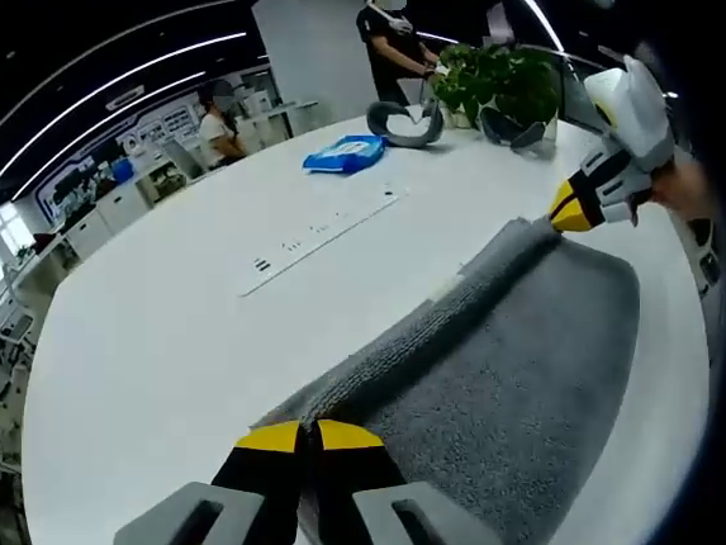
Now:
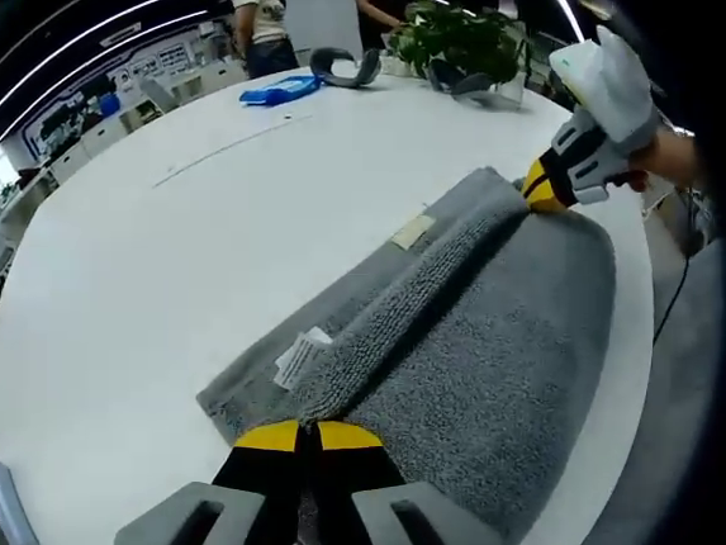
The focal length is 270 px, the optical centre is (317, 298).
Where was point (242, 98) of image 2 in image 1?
[306, 163]
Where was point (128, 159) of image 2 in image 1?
[174, 239]
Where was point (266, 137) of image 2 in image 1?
[385, 224]
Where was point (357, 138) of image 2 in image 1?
[493, 227]
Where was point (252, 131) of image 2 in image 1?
[356, 212]
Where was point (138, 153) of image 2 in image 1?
[187, 233]
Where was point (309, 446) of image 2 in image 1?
on the gripper
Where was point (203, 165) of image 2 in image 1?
[319, 265]
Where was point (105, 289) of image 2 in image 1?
hidden
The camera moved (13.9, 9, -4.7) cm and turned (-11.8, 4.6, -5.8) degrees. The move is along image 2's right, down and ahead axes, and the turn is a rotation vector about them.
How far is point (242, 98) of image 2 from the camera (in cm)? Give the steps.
Match in image 1: (306, 163)
Lens distortion: too large to triangulate
Depth by eye: about 45.2 cm
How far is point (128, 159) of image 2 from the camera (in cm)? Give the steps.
Match in image 1: (174, 239)
Lens distortion: too large to triangulate
Depth by eye: about 42.2 cm
